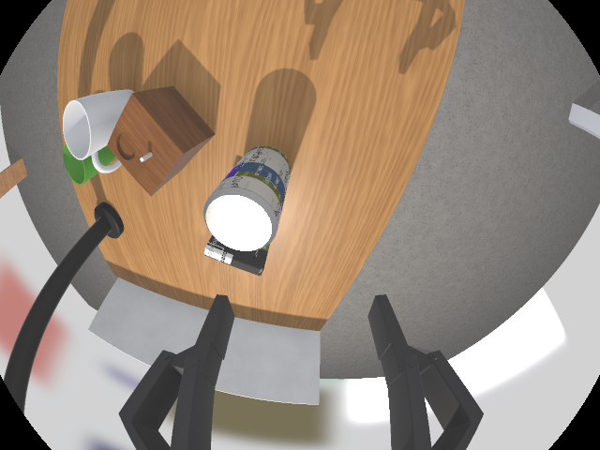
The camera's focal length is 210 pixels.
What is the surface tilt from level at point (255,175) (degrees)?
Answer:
90
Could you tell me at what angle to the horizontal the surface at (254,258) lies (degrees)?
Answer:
90
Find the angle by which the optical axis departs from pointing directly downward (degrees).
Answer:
37
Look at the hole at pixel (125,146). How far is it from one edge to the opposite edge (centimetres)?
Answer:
3.5
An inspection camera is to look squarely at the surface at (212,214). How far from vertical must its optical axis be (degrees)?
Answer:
0
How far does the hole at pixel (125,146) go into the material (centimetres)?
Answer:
0.5
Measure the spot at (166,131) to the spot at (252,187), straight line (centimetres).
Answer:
11.3
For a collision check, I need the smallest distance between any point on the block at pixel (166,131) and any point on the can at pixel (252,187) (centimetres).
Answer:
4.9
